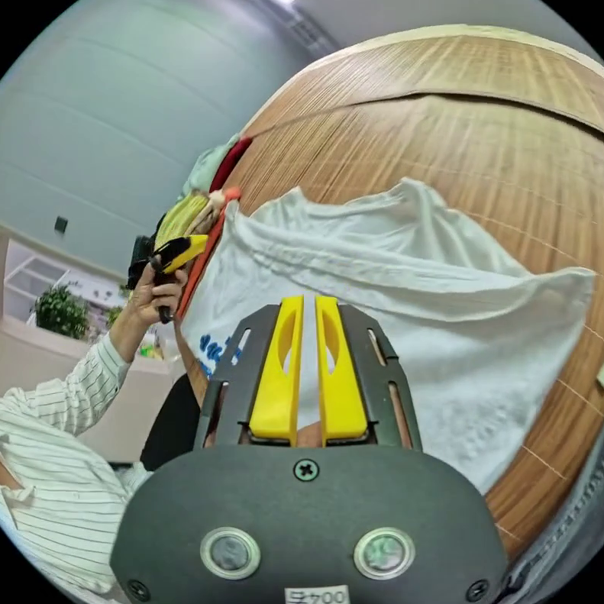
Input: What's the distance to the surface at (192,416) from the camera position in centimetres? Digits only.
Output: 43.7
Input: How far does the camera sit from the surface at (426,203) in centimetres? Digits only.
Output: 21.6
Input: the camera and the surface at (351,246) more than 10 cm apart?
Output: yes
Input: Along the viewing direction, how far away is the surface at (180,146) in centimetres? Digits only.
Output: 120.8
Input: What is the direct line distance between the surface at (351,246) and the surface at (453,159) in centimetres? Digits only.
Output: 19.3
